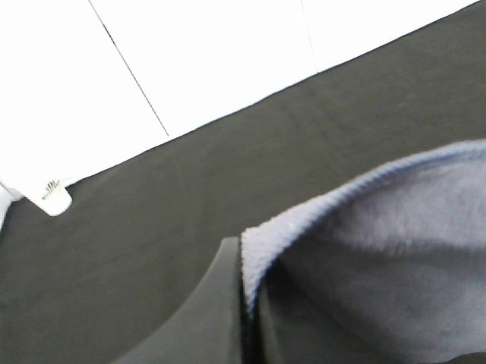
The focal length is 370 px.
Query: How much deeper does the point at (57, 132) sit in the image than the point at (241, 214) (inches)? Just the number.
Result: 6.2
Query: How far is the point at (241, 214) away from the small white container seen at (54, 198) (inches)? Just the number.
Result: 16.1
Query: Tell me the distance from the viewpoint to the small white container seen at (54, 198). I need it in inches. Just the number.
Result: 29.5
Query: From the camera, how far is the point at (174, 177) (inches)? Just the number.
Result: 27.7
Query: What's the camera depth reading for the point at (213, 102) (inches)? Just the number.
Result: 30.1
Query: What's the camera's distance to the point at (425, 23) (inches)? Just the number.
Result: 30.6
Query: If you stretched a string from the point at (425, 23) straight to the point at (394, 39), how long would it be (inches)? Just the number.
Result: 3.0
